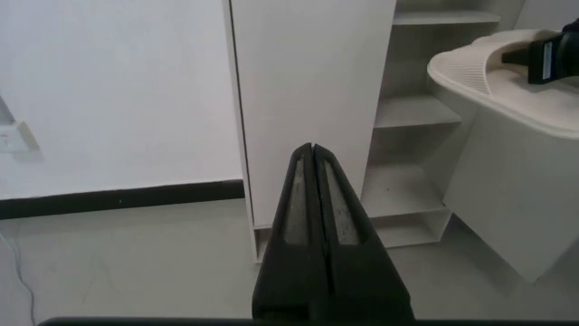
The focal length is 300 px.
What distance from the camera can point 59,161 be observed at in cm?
61.6

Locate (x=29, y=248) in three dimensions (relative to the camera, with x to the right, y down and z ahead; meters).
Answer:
(-0.543, 0.175, 0.612)

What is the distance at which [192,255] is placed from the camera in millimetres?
601

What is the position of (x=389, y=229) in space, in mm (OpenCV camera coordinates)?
(224, 142, 650)

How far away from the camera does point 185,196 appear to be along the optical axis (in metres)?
0.69

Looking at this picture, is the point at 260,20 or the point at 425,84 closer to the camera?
the point at 260,20

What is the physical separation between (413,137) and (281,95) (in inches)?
16.39

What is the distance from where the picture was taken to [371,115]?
1.398 feet

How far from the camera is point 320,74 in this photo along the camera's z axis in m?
0.38

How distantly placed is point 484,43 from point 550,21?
0.20 metres

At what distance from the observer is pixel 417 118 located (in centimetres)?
52.2

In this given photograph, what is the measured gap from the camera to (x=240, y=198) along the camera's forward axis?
0.71 metres

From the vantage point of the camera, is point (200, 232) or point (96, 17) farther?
point (200, 232)

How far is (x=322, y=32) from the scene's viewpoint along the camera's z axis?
0.35m

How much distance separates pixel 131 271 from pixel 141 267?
0.73 inches

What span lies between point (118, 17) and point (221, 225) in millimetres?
439

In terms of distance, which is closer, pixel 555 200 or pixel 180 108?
pixel 555 200
